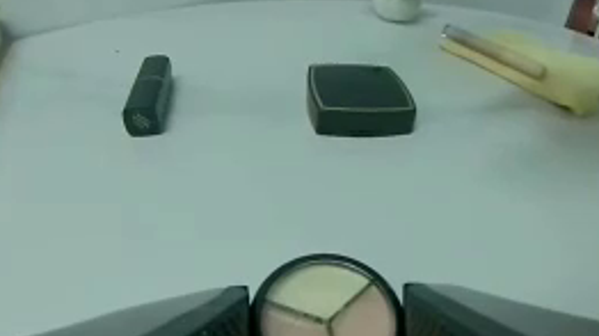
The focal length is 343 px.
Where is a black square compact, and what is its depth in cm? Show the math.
Position in the image: (362, 99)
Edge pixels: (307, 100), (412, 100)
Span in pixels = 412 - 307 = 105 px
True span ≈ 6.7 cm
Depth = focal length × true span / span in pixels = 343 × 6.7 / 105 = 21.9 cm
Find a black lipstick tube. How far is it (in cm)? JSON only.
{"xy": [147, 95], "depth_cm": 19.4}
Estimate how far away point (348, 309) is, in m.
0.100
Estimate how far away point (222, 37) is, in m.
0.333
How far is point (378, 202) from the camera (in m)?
0.168
